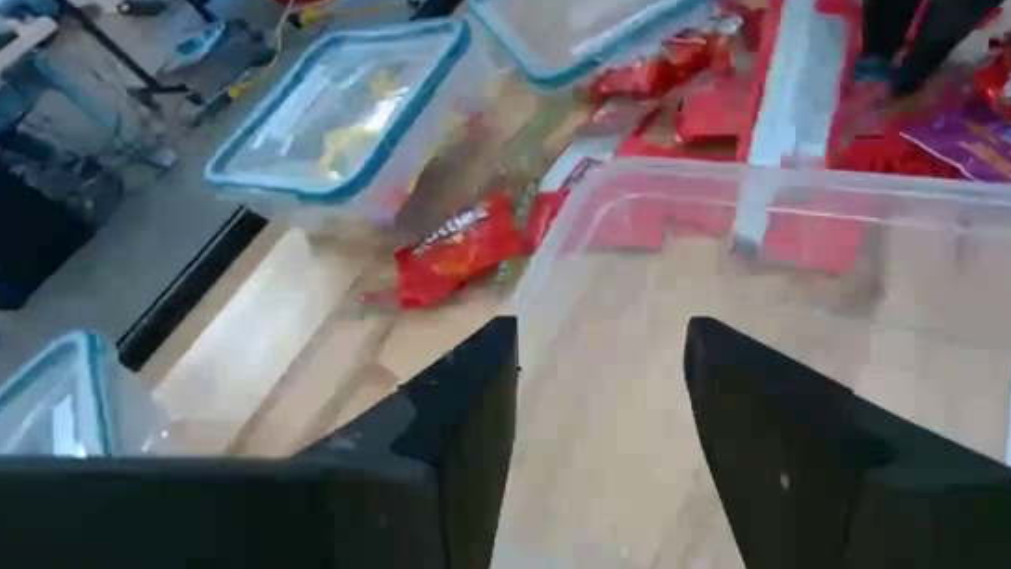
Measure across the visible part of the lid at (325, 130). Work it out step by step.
Real size ~ 16.5 cm
Opposite edges: (272, 191), (424, 21)
Size in pixels = sqrt((424 - 272)**2 + (191 - 21)**2) = 228 px
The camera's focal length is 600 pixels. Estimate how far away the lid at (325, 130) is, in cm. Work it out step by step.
Distance = focal length * real size / size in pixels = 600 * 16.5 / 228 = 43.4 cm
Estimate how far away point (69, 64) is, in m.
2.774
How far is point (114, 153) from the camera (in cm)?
281.7
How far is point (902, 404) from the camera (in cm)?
24.1
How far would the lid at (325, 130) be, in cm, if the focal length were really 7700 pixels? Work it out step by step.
Distance = focal length * real size / size in pixels = 7700 * 16.5 / 228 = 557.2 cm
